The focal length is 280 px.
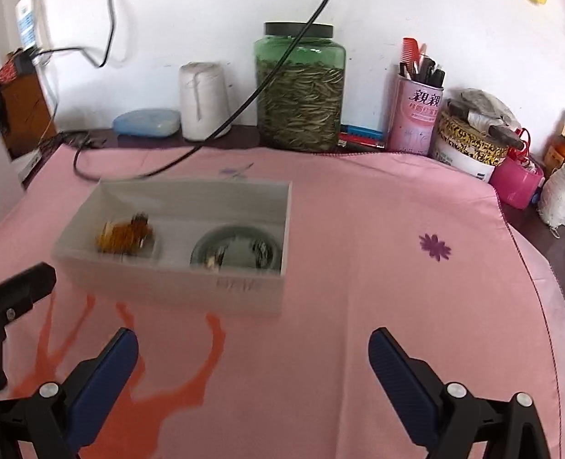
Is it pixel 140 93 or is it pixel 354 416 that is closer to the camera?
pixel 354 416

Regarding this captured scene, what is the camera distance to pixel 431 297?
0.20m

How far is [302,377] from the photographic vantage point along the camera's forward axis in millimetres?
155

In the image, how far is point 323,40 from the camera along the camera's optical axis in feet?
0.90

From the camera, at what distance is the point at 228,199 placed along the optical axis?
23.8cm

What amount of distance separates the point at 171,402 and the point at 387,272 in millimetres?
187

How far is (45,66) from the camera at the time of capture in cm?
37.9

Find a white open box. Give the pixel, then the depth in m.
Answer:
(182, 285), 0.172 m

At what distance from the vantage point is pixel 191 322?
181 mm

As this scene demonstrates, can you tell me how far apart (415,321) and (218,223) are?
0.608ft

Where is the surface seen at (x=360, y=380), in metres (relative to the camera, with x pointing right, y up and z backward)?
(0.051, -0.093, -0.153)

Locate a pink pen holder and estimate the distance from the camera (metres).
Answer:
[414, 114], 0.309 metres

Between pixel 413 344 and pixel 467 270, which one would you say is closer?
pixel 413 344

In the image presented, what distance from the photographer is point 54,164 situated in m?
0.34

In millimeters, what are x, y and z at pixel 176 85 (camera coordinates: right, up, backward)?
(-171, 248, -408)

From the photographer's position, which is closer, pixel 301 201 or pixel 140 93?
pixel 301 201

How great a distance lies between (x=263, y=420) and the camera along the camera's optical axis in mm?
134

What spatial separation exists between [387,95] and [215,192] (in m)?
0.30

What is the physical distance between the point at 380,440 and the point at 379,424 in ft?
0.03
